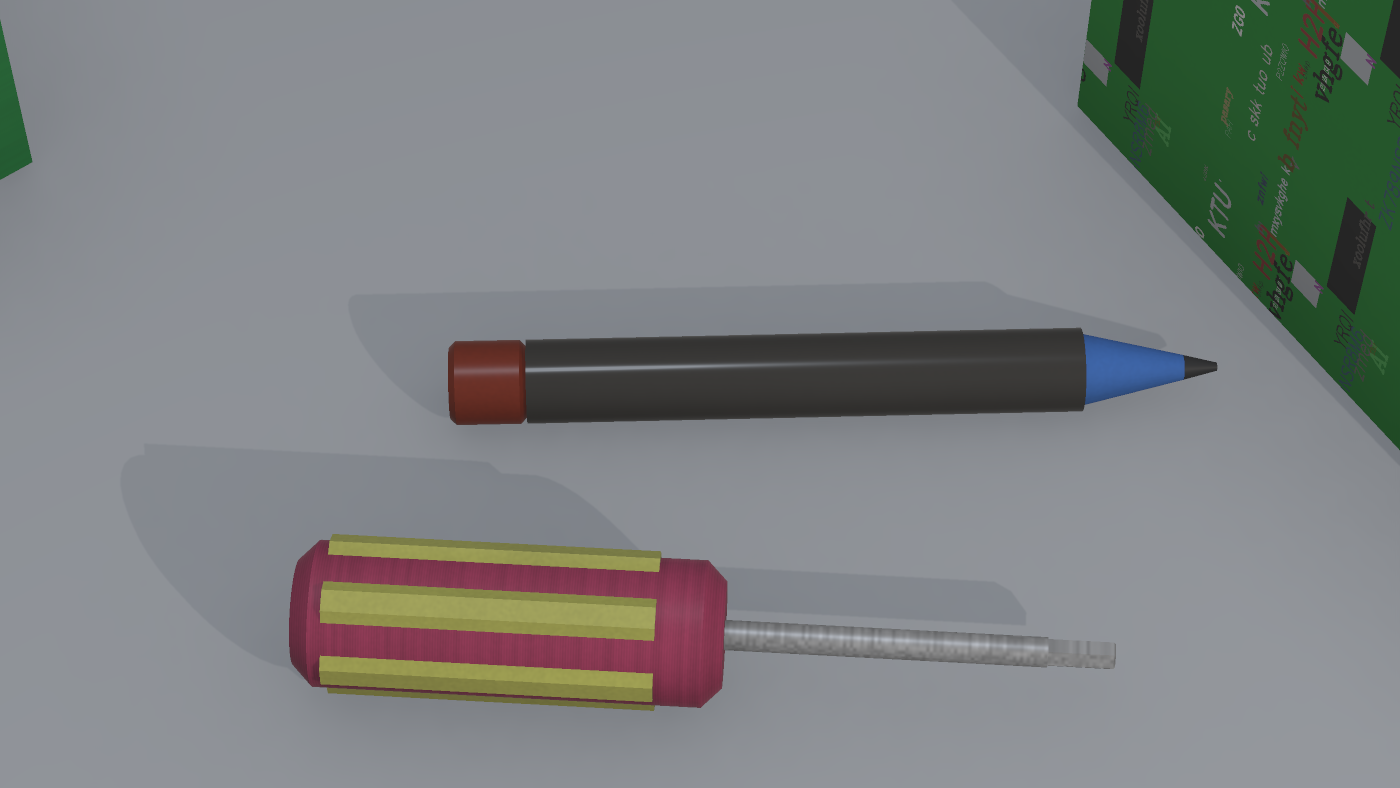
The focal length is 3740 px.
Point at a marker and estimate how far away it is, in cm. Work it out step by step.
Position in the image: (799, 375)
Edge pixels: (448, 383), (1216, 366)
Apparent span = √((1216 − 448)² + (383 − 366)²) = 768 px
Physical span ≈ 12.1 cm
Distance = focal length × physical span ÷ apparent span = 3740 × 12.1 ÷ 768 = 58.9 cm
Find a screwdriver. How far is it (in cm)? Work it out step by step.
Position in the image: (568, 626)
Edge pixels: (290, 611), (1115, 655)
Apparent span = √((1115 − 290)² + (655 − 611)²) = 826 px
Physical span ≈ 12.2 cm
Distance = focal length × physical span ÷ apparent span = 3740 × 12.2 ÷ 826 = 55.2 cm
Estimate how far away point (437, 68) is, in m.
0.635
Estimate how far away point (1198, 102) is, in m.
0.593
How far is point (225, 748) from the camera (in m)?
0.559
